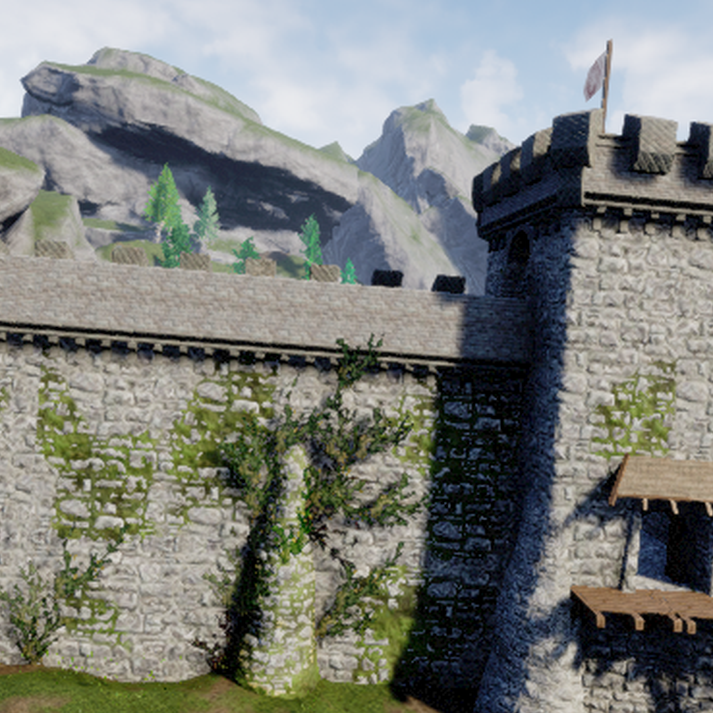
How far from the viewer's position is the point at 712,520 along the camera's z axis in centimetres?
2404

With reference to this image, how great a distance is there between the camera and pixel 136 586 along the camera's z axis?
25.0 meters

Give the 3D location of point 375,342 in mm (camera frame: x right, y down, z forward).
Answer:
(730, -618, 24767)

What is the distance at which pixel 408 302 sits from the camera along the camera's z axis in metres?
24.8

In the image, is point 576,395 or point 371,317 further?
point 371,317

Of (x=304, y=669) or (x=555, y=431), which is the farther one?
(x=304, y=669)

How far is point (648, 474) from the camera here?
23289 mm

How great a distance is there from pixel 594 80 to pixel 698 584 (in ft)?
67.7

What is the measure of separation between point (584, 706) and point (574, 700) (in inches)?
31.7

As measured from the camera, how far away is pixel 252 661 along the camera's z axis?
2452 centimetres

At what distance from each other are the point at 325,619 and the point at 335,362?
34.1 feet

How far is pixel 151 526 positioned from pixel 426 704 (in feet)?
42.7

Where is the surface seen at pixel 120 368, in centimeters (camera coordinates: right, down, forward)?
(-940, 39, 2432)

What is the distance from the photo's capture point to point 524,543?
24189 millimetres

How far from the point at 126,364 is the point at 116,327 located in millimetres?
1570

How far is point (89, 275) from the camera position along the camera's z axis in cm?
2344

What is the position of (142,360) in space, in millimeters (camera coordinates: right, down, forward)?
(-8574, 85, 24379)

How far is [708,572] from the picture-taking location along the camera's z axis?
24.1 m

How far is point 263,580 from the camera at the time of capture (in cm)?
2447

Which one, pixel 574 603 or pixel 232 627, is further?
pixel 232 627

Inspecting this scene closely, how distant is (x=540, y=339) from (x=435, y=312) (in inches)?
167
